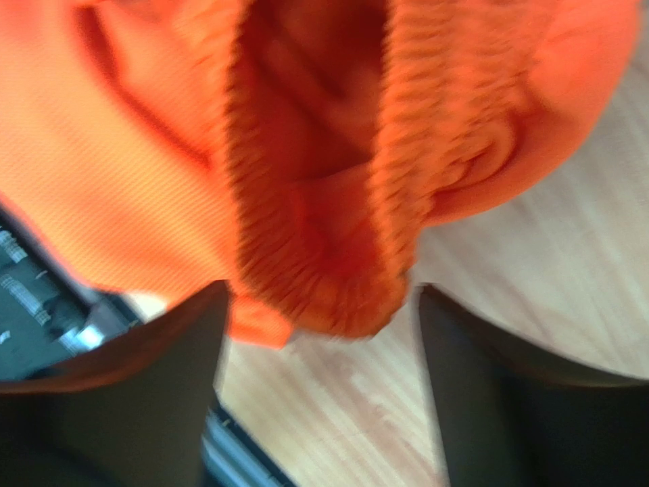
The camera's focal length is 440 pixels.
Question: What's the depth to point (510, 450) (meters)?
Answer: 0.072 m.

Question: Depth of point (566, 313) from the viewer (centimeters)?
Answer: 20.1 cm.

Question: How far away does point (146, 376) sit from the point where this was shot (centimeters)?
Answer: 8.1 cm.

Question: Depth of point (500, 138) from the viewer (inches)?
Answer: 5.3 in.

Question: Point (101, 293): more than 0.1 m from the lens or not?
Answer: Yes.

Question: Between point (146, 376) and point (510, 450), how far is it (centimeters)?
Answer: 6.5 cm.

